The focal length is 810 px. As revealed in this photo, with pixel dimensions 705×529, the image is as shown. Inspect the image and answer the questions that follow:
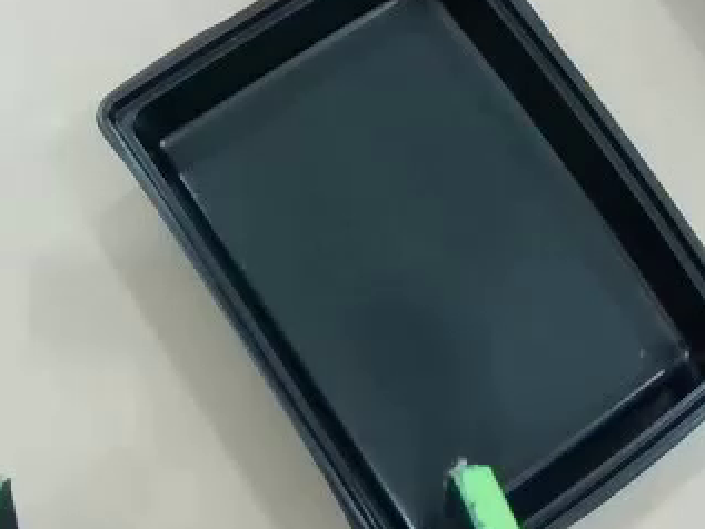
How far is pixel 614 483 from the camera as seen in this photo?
228 mm

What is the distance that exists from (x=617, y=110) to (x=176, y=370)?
0.181 m

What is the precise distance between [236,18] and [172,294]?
0.308ft

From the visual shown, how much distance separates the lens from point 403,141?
0.273 metres

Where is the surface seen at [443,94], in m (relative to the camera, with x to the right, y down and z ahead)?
(0.033, -0.059, 0.275)

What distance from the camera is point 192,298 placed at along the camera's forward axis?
10.36 inches

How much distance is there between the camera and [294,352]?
0.848 ft

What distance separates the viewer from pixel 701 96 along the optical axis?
0.921ft

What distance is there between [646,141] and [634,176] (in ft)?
0.117

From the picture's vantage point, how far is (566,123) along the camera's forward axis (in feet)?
0.853

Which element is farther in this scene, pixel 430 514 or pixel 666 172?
pixel 666 172

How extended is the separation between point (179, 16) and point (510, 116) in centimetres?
12.5

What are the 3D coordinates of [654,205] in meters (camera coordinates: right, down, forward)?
(0.099, -0.018, 0.247)

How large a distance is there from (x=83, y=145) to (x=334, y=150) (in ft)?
0.292

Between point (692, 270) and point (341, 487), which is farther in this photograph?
point (692, 270)

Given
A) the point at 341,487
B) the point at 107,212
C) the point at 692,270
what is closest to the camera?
the point at 341,487

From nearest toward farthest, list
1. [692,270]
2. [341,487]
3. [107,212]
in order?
[341,487], [692,270], [107,212]

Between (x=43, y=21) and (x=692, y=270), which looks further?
(x=43, y=21)

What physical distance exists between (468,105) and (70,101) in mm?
142

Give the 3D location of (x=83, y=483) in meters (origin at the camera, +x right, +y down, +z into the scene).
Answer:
(-0.089, 0.075, 0.253)

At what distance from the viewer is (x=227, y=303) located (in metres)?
0.231

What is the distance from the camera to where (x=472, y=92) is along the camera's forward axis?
27.6 centimetres

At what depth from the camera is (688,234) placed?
24.3cm
